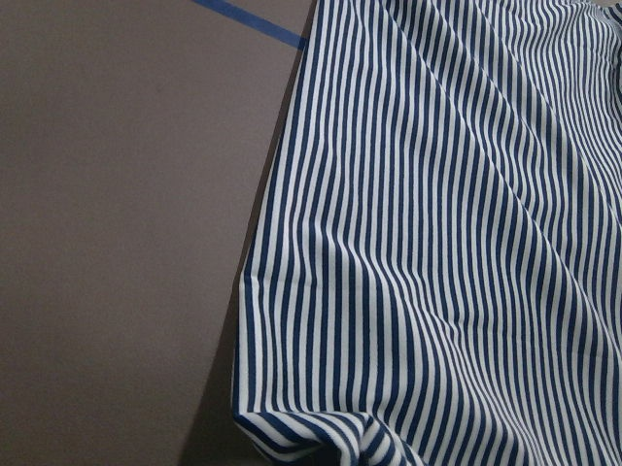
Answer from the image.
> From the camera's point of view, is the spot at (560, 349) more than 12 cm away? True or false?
true
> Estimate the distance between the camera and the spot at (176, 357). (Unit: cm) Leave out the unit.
18
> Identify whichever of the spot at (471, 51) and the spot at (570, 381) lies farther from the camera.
spot at (471, 51)
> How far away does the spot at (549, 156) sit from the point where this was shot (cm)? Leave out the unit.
30
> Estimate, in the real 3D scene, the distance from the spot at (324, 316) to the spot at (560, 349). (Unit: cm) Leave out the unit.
14
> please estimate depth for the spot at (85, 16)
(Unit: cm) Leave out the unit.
21
